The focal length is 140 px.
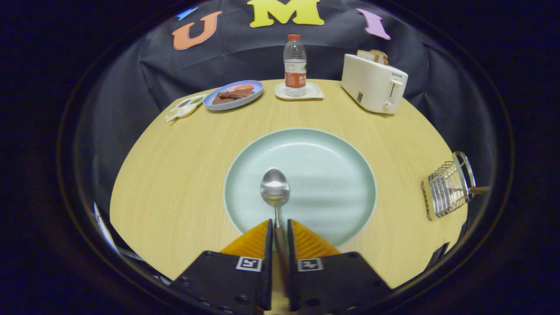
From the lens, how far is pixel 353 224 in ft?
0.47

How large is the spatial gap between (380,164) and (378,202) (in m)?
0.09

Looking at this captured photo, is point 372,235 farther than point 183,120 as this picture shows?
No

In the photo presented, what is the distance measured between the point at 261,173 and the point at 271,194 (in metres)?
0.05

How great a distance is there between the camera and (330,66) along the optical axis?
0.52 metres

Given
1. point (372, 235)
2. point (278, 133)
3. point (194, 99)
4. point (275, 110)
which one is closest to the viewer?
point (372, 235)

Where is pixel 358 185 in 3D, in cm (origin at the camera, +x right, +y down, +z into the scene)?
(10.8, 4.2, 18.2)

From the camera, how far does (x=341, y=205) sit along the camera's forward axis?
167 millimetres

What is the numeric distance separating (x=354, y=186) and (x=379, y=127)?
0.716 feet

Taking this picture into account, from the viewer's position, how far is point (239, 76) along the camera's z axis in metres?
0.57

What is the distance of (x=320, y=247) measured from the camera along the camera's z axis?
8.6 cm

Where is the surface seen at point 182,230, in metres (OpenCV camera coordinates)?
(-0.155, 0.123, 0.144)

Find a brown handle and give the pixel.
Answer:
(480, 190)

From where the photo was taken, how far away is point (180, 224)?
15.1cm

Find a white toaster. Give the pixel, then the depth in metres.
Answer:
[373,85], 0.246 metres

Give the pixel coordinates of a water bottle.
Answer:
(295, 65)

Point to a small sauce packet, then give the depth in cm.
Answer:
[185,106], 39.3 cm

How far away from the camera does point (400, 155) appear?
8.69 inches

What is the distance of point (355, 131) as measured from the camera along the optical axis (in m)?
0.27

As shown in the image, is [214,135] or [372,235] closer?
[372,235]

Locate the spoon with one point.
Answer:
[275, 192]

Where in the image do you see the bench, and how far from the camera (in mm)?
[183,166], 229 mm

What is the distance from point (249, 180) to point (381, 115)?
0.40 m
